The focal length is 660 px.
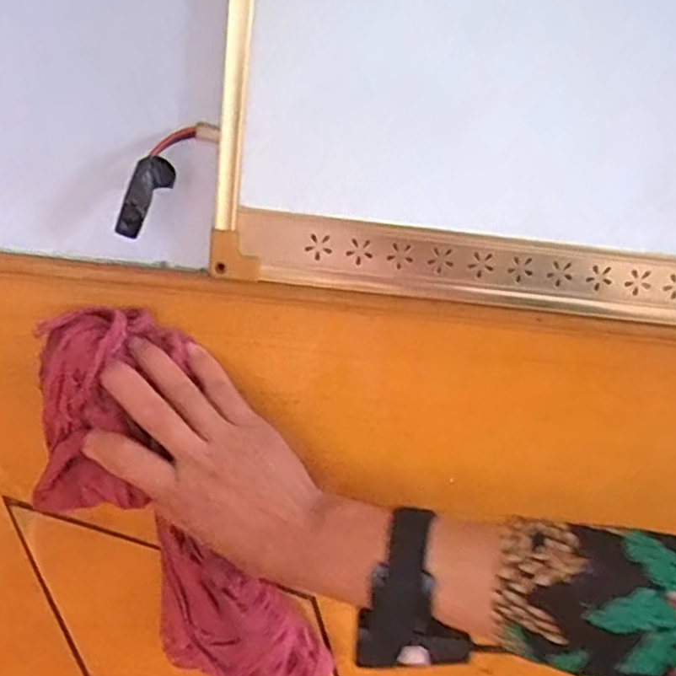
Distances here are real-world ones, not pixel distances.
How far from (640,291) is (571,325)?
0.046 meters

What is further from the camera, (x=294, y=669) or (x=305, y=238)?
(x=294, y=669)

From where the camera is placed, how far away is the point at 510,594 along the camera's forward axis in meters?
0.343

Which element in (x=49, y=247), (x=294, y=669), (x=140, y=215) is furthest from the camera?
(x=294, y=669)

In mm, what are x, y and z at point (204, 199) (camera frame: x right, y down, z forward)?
(-81, -84, 404)

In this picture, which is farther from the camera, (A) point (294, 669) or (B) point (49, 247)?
(A) point (294, 669)

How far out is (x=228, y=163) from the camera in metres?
0.388

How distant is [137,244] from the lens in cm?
41.5

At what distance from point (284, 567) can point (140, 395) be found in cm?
13.0

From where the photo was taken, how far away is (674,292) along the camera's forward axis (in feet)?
1.395

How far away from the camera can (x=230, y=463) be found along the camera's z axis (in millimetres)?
384

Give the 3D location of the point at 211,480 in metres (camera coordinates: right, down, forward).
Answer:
(-0.072, 0.081, 0.376)

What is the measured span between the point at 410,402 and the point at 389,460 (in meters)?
0.045

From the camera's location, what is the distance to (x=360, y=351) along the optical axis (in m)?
0.435

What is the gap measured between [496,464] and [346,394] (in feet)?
0.385

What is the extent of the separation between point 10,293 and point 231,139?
0.169 m

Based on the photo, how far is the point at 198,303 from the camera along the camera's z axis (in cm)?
41.5

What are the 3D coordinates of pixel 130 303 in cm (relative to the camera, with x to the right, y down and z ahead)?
(-13.1, -2.2, 41.6)

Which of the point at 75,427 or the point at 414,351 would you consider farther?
the point at 414,351

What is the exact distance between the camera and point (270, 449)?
1.321ft

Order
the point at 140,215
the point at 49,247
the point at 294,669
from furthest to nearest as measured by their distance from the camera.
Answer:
the point at 294,669, the point at 49,247, the point at 140,215

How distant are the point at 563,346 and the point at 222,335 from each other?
224 mm

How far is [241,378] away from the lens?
0.437m
